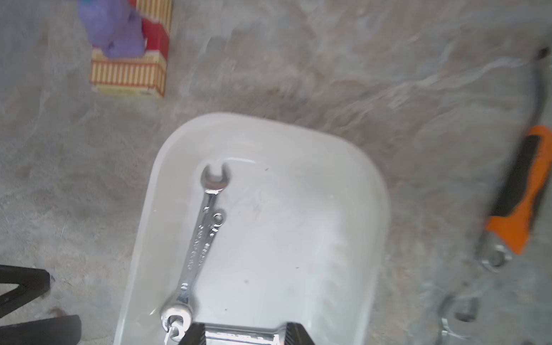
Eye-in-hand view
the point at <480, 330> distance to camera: 0.227 m.
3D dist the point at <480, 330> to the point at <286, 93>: 0.268 m.
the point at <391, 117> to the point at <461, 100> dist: 0.064 m.
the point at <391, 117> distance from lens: 0.246 m.
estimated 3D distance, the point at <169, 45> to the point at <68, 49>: 0.112 m.
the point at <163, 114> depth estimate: 0.241 m.
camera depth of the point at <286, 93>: 0.246 m.
